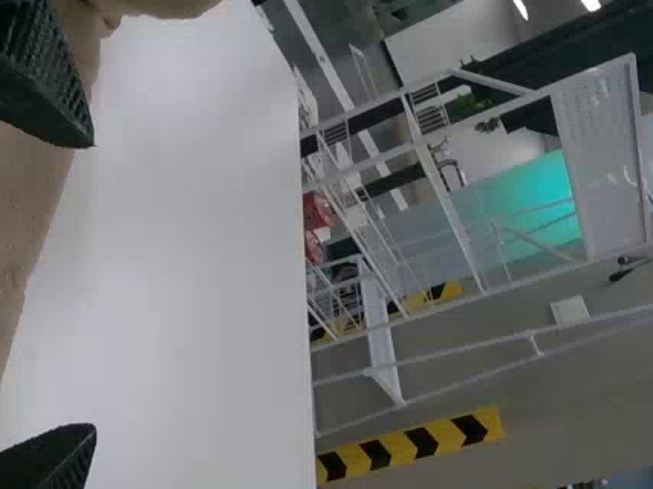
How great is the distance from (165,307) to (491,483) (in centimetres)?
243.3

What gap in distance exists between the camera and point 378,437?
2309 millimetres

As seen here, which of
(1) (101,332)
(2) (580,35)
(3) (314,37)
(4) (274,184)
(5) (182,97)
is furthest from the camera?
(3) (314,37)

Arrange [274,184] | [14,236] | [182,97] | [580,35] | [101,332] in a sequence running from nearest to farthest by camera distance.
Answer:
[14,236] < [101,332] < [182,97] < [274,184] < [580,35]

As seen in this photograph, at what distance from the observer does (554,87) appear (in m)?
1.454

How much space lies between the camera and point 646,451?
2.414 m

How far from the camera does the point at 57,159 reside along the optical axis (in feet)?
1.171

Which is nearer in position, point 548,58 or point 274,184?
point 274,184

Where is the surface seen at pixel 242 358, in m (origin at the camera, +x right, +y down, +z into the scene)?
(-0.074, 0.101, 0.525)

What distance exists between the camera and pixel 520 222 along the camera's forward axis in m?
2.529

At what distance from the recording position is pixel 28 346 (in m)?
0.316

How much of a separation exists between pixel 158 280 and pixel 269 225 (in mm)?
271

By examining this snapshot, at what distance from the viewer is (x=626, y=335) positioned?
211.5cm

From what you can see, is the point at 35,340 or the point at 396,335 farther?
the point at 396,335

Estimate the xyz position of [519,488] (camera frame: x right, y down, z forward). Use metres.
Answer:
(0.850, 1.081, 2.587)

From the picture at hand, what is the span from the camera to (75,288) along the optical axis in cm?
36.9

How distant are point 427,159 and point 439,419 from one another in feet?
3.627

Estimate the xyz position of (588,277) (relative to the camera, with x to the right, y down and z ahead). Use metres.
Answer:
(1.011, 0.130, 2.324)

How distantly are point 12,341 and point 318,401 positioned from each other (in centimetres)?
232.2

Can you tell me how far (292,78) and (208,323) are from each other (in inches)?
26.06

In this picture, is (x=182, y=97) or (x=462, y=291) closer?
(x=182, y=97)

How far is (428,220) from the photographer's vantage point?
2.806 m

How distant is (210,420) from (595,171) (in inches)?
59.26
